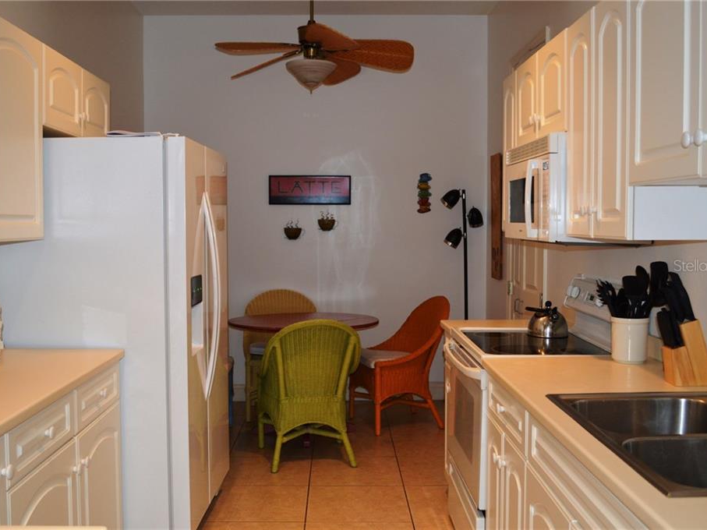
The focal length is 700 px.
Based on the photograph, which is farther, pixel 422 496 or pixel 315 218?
pixel 315 218

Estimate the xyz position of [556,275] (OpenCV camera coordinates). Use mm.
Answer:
(1081, 56, 3732)

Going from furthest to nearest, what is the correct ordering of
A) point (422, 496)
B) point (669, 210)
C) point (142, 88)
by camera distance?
point (142, 88) → point (422, 496) → point (669, 210)

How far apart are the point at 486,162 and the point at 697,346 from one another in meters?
3.57

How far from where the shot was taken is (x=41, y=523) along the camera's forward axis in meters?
2.08

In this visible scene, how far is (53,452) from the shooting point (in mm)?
2138

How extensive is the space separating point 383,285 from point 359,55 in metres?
2.33

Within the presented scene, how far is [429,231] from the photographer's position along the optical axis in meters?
5.57

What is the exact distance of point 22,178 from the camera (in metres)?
2.54

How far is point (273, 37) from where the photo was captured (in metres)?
5.48

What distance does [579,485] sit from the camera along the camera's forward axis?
1.61m

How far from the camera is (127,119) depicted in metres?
5.05

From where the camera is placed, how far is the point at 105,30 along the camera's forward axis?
4.62 meters

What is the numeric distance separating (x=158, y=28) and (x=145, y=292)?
11.2ft

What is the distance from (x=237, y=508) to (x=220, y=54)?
11.7 ft

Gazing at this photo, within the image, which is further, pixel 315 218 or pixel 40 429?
pixel 315 218

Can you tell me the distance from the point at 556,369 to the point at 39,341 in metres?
2.01

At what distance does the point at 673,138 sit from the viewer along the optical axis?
1.73 metres

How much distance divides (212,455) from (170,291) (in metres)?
0.93

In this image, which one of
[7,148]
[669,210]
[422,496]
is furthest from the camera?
[422,496]

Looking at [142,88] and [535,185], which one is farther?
[142,88]

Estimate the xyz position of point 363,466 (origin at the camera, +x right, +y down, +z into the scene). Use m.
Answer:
(0.06, 1.18, 4.08)

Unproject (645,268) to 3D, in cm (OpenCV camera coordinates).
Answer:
(111, 1, 267)
